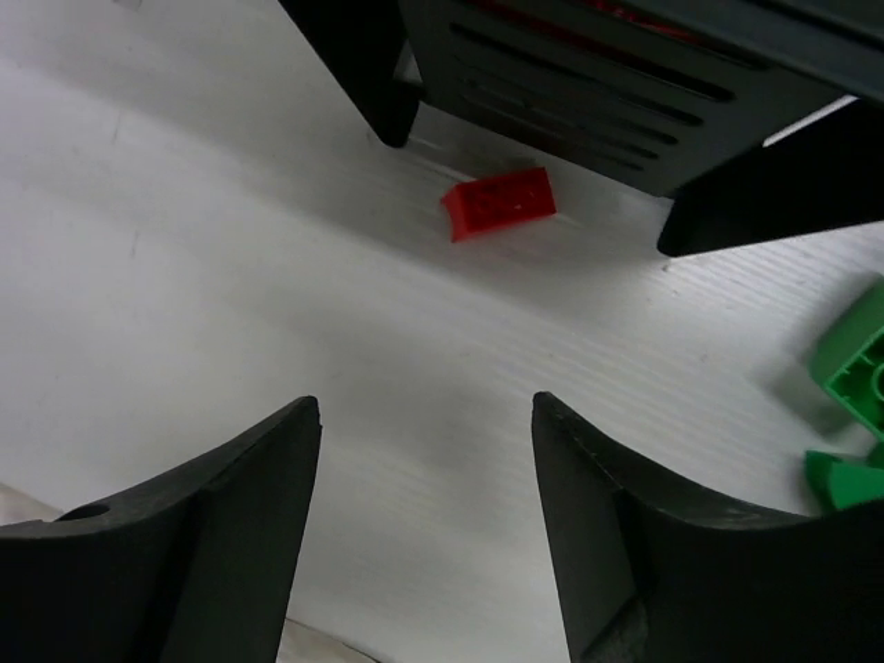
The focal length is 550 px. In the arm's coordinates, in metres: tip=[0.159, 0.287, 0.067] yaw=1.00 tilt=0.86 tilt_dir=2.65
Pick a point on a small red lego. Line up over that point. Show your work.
Small red lego: pixel (497, 203)
Going straight down, the gripper lands at: (443, 387)
Gap right in the image ≈ 0.020 m
Gap up in the image ≈ 0.061 m
Image right, in the arm's axes = (cos(yaw), sin(yaw)) = (cos(1.00), sin(1.00)) = (0.540, 0.841)
Image up, in the arm's axes = (-sin(yaw), cos(yaw)) = (-0.841, 0.540)
Move = gap right · image right + gap up · image up = 0.020 · (0.540, 0.841) + 0.061 · (-0.841, 0.540) = (-0.041, 0.050) m
Target = tip + move = (0.159, 0.287) + (-0.041, 0.050) = (0.118, 0.337) m
Distance to move = √((-0.041)² + 0.050²) = 0.065 m
Lined up already (within 0.02 m)? 0.065 ≥ 0.02, so no
